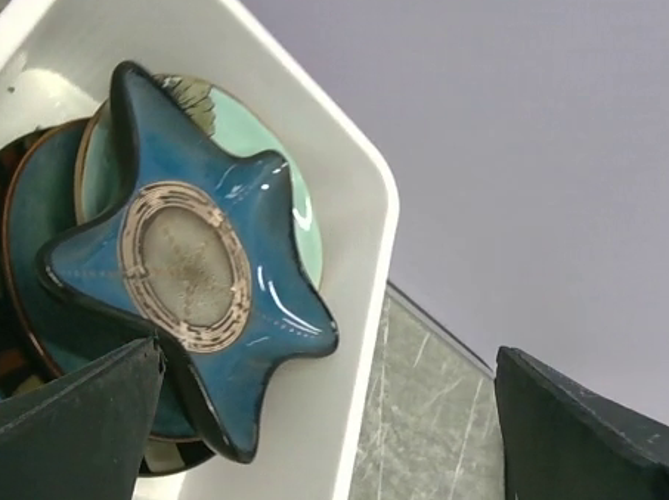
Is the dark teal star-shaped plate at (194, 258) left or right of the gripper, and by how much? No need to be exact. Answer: Probably 9 cm left.
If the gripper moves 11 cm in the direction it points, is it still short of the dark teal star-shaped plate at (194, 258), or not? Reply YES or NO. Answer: YES
